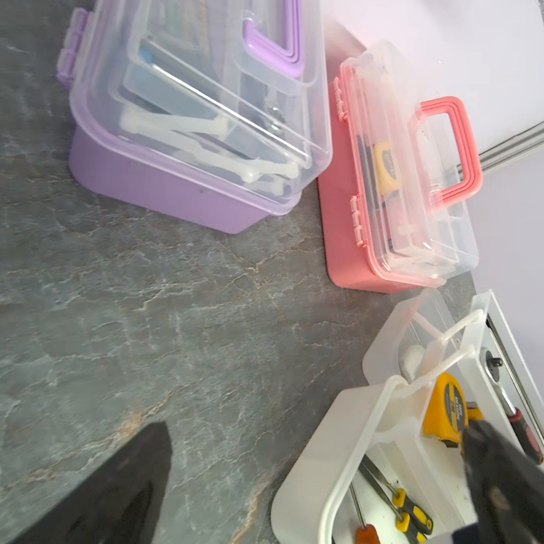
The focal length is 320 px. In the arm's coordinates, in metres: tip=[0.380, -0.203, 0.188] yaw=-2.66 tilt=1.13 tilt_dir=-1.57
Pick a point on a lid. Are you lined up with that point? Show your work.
Lid: pixel (416, 152)
Going straight down, the gripper lands at: (126, 436)
Gap right in the picture ≈ 0.199 m
Gap up in the picture ≈ 0.262 m
Picture right, in the arm's axes = (cos(yaw), sin(yaw)) = (cos(-2.66), sin(-2.66)) = (-0.886, -0.463)
Picture up, in the arm's axes = (-sin(yaw), cos(yaw)) = (0.463, -0.886)
Move = gap right · picture right + gap up · picture up = 0.199 · (-0.886, -0.463) + 0.262 · (0.463, -0.886) = (-0.055, -0.324) m
Target = tip + move = (0.380, -0.203) + (-0.055, -0.324) = (0.325, -0.527) m
Distance to move = √((-0.055)² + (-0.324)²) = 0.329 m
Lined up (within 0.02 m)? 0.329 ≥ 0.02, so no
